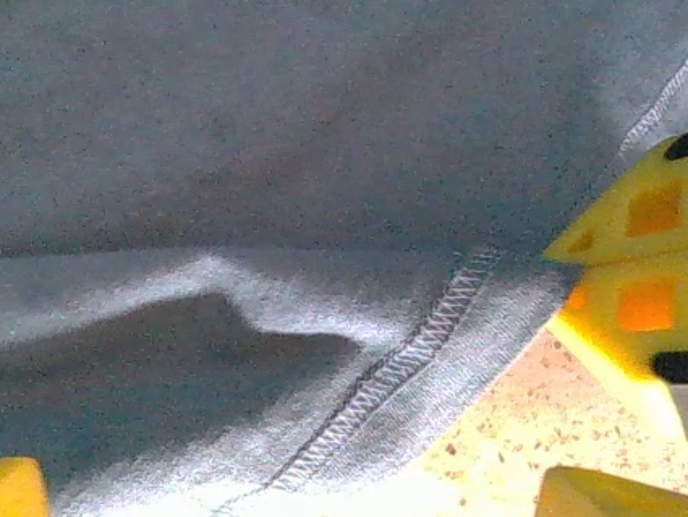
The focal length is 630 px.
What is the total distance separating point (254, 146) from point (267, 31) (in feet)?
0.115

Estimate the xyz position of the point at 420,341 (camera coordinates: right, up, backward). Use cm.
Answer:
(1.5, -1.7, -13.2)

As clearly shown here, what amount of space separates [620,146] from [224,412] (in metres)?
0.157

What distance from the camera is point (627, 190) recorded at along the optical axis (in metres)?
0.134

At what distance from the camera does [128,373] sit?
145 mm

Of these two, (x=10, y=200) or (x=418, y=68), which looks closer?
(x=10, y=200)

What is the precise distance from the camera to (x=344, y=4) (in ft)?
0.619

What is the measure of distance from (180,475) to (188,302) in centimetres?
3.8

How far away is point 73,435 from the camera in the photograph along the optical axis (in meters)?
0.137

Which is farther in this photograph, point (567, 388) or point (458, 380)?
point (567, 388)

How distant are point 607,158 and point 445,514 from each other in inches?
4.85

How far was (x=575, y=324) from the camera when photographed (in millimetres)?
129

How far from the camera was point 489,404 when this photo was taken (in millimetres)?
185

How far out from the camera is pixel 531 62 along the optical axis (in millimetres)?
209

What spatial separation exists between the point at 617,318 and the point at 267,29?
11.9cm

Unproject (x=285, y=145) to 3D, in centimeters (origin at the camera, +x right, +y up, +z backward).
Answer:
(-1.6, 3.1, -17.4)

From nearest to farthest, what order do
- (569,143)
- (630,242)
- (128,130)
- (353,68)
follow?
(630,242) < (128,130) < (353,68) < (569,143)

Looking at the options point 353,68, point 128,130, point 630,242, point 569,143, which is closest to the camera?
point 630,242

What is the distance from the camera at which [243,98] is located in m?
0.172

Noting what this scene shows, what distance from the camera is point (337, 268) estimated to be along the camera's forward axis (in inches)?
5.26

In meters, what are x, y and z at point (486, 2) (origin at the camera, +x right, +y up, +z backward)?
(0.045, 0.082, -0.207)

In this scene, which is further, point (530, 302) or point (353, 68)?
point (353, 68)
